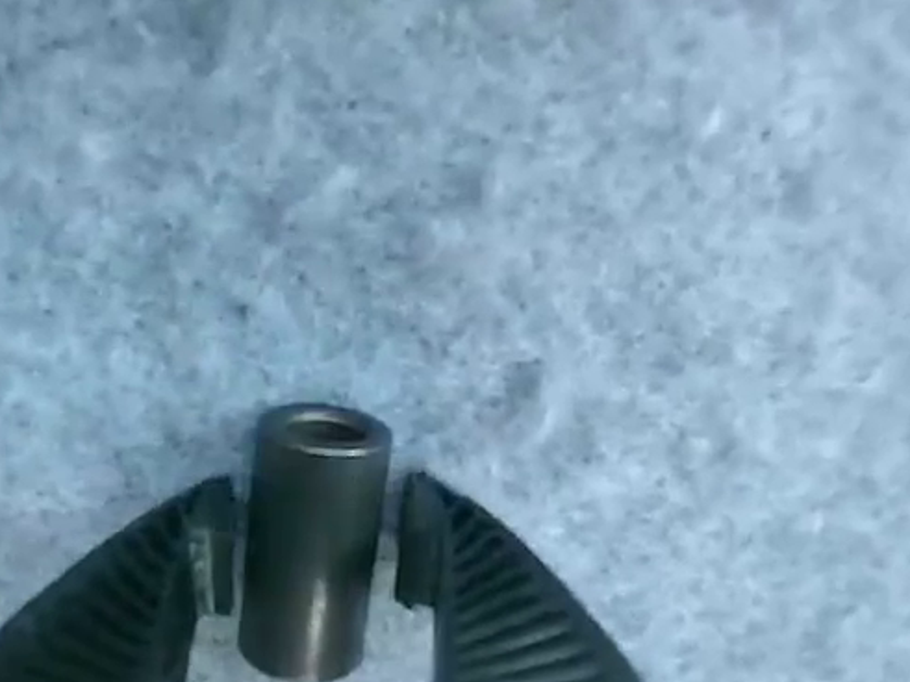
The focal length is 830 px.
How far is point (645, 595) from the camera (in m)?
0.130
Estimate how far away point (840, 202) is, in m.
0.116
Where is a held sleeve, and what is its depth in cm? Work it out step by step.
Position in the image: (317, 549)
Opposite edges: (297, 681), (326, 404)
Size in pixels = √((326 - 297)² + (681 - 404)²) = 279 px
Real size ≈ 3.8 cm
Distance from the camera = focal length · real size / size in pixels = 830 · 3.8 / 279 = 11.3 cm
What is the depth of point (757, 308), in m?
0.119
